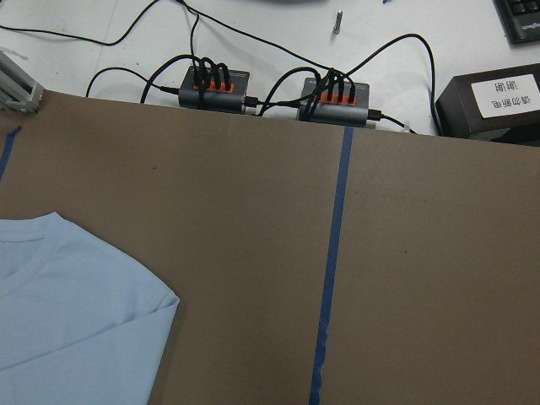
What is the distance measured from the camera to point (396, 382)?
381 millimetres

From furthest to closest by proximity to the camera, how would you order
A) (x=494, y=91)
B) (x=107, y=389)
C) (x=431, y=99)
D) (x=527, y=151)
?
(x=431, y=99)
(x=494, y=91)
(x=527, y=151)
(x=107, y=389)

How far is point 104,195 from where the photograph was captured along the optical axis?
0.450 meters

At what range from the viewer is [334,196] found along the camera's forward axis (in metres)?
0.433

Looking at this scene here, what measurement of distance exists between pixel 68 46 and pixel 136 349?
49.9 cm

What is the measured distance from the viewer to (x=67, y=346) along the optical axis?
16.06 inches

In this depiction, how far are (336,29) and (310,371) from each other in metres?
0.489

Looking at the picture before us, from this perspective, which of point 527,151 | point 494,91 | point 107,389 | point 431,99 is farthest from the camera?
point 431,99

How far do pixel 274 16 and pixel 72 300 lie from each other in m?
0.498

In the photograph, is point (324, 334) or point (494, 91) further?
point (494, 91)

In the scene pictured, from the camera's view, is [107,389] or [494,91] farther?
[494,91]

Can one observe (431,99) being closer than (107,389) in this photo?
No

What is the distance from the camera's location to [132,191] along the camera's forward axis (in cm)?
44.9

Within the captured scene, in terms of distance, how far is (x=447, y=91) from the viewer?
0.518m

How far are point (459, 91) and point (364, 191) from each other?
0.194 meters

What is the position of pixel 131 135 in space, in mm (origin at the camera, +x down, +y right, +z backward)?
(-79, -167, -466)

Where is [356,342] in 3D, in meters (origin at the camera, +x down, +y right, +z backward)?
(0.143, 0.086, -0.393)

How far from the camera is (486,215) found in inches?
16.48

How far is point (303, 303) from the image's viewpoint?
15.98 inches

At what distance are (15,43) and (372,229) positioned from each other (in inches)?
25.23

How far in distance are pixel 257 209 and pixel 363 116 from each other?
0.215 m

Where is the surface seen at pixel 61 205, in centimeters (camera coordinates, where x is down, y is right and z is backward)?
(0.5, -24.2, -45.0)

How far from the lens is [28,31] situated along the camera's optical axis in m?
0.642
